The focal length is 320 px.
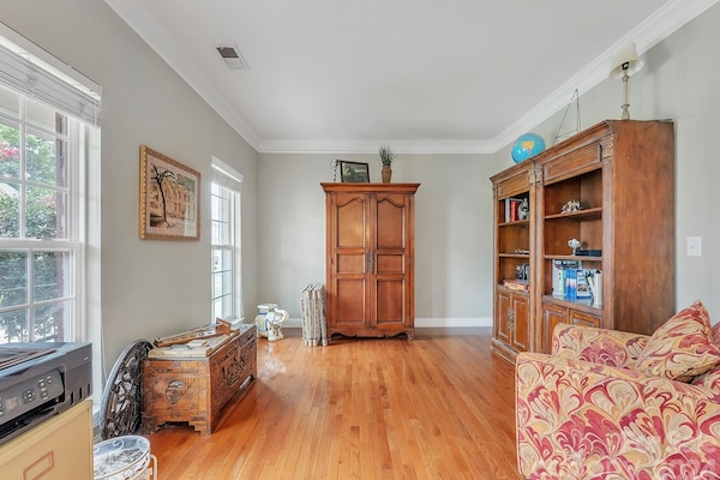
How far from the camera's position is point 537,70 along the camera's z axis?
8.98ft

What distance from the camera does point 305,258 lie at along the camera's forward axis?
457 centimetres

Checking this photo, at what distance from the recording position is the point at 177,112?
8.24 feet

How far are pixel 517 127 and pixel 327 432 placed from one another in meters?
3.84

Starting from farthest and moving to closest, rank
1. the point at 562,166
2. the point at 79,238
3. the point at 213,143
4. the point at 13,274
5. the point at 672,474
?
the point at 213,143 > the point at 562,166 > the point at 79,238 > the point at 13,274 > the point at 672,474

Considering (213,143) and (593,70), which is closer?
(593,70)

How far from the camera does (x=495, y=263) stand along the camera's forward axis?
3660mm

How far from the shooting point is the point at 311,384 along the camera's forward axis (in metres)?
2.71

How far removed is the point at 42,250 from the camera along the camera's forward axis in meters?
1.55

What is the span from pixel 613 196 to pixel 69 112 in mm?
3105

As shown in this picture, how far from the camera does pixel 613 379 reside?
1.17 metres

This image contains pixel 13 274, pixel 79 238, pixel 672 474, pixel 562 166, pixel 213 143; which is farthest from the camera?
pixel 213 143

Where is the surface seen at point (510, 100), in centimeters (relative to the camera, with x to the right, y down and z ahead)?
(153, -142, 329)

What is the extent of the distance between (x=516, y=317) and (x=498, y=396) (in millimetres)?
962

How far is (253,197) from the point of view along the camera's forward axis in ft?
14.5

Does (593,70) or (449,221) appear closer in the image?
(593,70)

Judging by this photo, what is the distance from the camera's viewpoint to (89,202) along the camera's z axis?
1760 mm

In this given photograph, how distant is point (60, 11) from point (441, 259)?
4224 millimetres

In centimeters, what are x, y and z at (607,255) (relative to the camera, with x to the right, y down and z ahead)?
(162, 10, 209)

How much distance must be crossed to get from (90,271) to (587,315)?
3.15m

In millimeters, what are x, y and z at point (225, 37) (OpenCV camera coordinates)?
(-954, -1426, 2293)

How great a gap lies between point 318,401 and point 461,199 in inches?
132

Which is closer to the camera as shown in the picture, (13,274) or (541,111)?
(13,274)
